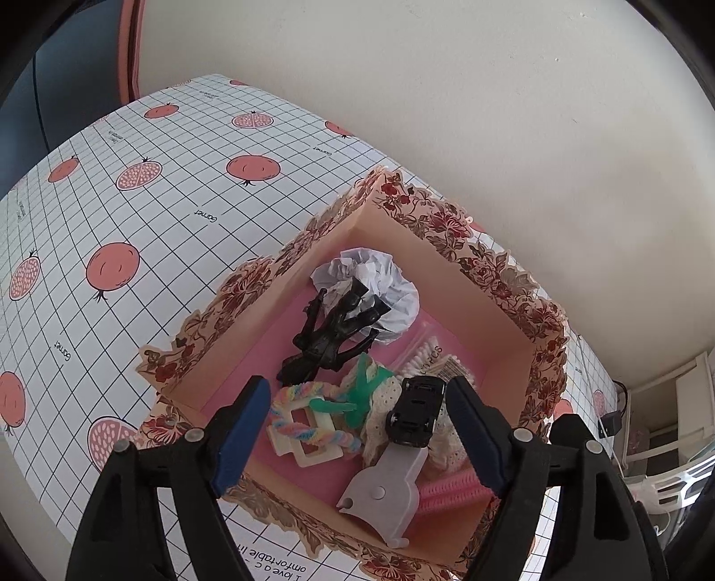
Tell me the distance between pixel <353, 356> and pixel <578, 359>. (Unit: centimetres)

46.0 cm.

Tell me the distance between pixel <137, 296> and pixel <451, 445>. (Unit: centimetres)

30.0 cm.

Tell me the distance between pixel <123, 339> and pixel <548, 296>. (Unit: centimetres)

60.1 cm.

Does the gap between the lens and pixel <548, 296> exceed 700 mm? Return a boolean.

False

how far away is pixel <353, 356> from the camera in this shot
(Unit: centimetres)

20.5 cm.

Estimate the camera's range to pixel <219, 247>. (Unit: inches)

9.8 in.

